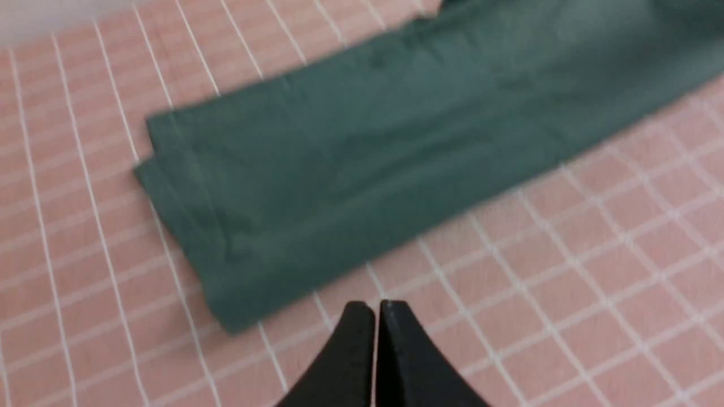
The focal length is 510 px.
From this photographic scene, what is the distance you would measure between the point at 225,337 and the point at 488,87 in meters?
0.331

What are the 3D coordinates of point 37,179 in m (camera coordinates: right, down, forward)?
(-0.322, -0.030, 0.506)

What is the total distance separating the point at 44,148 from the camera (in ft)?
1.728

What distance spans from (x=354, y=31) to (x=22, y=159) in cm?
37.6

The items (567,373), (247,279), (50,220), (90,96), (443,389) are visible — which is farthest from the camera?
(90,96)

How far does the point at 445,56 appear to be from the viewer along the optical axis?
1.781 feet

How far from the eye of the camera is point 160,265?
1.453 ft

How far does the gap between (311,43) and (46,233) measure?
13.08 inches

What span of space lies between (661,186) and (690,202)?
2.5 centimetres

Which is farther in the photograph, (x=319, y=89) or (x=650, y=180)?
(x=319, y=89)

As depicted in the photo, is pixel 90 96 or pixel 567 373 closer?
pixel 567 373

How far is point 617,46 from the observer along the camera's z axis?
0.476m

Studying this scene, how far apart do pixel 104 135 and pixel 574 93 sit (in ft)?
1.521

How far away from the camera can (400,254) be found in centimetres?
42.8

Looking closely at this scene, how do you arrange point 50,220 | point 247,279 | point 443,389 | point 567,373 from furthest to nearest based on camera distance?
1. point 50,220
2. point 247,279
3. point 567,373
4. point 443,389

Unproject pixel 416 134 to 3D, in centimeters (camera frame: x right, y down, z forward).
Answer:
(5.0, -7.2, 49.0)

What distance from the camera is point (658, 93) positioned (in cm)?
46.5

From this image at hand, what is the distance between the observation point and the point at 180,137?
0.518 meters

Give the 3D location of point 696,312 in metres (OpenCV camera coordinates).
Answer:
(0.246, 0.077, 0.381)

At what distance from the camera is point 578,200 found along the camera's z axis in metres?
0.439

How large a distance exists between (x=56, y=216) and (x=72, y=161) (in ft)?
0.213

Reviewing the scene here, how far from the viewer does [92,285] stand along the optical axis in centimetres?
43.9

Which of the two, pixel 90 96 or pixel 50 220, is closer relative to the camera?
pixel 50 220
